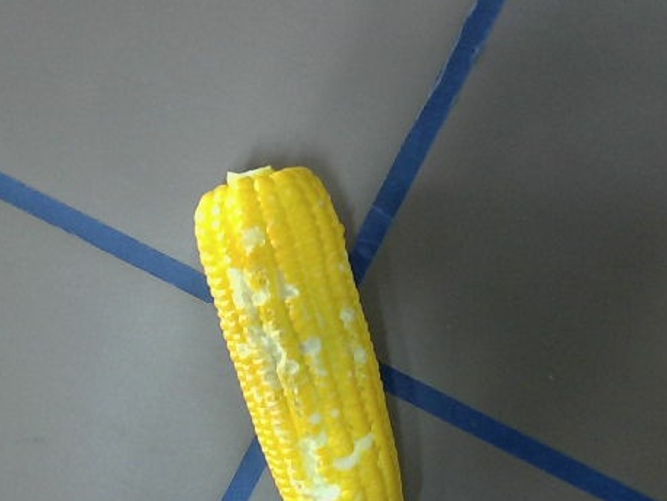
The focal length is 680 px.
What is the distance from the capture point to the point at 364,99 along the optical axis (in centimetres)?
25.9

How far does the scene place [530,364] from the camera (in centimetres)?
26.7

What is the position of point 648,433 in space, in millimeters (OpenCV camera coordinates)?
(127, 74, 269)

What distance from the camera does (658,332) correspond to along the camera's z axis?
0.868 feet

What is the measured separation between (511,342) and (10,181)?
0.678ft

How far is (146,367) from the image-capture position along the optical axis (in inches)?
10.73

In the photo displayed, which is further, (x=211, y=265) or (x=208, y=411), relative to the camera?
(x=208, y=411)

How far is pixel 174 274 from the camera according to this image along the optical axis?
0.268m

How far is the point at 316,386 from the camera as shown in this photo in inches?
8.70

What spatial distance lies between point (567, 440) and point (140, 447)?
0.175 m

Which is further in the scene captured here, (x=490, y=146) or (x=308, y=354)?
(x=490, y=146)

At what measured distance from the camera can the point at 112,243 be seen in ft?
0.877

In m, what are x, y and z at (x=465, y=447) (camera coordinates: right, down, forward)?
(0.054, 0.081, 0.272)

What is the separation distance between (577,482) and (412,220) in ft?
0.416

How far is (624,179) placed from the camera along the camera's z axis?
0.851ft

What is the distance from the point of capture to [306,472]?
0.748ft

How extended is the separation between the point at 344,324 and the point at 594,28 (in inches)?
5.69

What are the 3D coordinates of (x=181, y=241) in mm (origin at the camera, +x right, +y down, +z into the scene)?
(-60, -4, 267)

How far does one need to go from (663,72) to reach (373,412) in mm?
166

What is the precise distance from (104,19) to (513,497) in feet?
0.813

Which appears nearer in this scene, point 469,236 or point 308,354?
point 308,354
